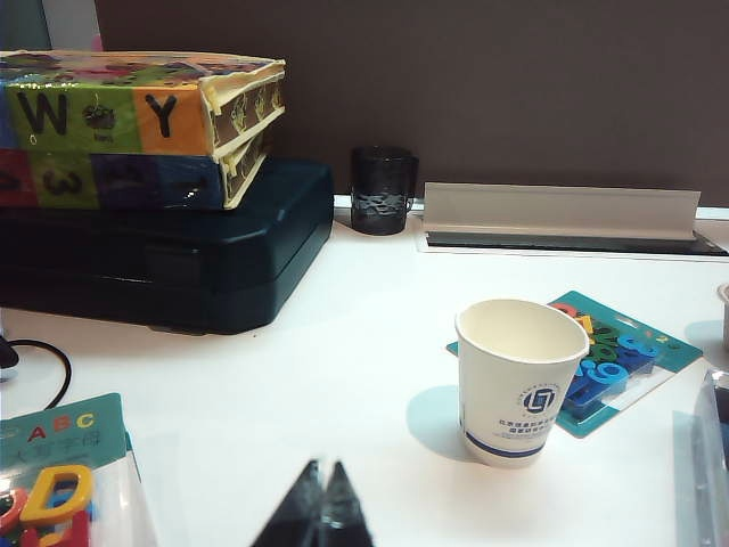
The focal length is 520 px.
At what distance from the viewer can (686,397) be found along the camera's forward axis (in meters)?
0.387

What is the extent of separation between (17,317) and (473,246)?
1.568ft

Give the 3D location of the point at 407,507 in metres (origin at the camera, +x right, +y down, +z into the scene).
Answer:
(0.018, 0.130, 0.290)

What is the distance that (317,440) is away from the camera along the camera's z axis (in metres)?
0.334

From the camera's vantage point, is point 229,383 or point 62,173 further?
point 62,173

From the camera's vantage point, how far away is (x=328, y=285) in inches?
20.96

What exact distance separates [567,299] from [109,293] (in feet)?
1.386

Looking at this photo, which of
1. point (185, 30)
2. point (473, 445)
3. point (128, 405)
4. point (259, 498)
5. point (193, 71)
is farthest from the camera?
point (185, 30)

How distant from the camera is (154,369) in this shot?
39.5 cm

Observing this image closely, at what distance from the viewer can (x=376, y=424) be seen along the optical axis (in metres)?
0.349

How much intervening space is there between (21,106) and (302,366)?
0.295m

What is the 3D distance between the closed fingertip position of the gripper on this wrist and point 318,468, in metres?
0.234

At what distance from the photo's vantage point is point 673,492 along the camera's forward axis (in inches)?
12.02

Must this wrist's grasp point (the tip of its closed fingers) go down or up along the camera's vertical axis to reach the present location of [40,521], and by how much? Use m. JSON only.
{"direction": "down", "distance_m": 0.070}

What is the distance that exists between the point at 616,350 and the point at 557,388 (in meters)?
0.160

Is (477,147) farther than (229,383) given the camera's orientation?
Yes

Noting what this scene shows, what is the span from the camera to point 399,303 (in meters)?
0.502

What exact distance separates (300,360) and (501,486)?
180 millimetres

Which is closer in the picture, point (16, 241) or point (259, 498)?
point (259, 498)

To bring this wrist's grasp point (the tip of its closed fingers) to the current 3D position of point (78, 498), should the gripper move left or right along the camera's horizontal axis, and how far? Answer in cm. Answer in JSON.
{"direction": "left", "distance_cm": 12.6}

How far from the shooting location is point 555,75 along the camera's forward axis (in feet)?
2.146

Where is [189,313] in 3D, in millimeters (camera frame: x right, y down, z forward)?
(-154, 33, 433)

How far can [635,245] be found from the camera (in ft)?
2.150

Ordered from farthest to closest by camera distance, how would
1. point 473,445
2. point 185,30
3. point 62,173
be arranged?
point 185,30 > point 62,173 > point 473,445

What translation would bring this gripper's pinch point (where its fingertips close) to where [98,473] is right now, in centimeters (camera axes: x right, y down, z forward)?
(-13.1, 6.3, 16.9)

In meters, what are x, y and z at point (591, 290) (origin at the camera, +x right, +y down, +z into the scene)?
(0.226, 0.016, 0.540)

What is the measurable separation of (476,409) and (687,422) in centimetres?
16.8
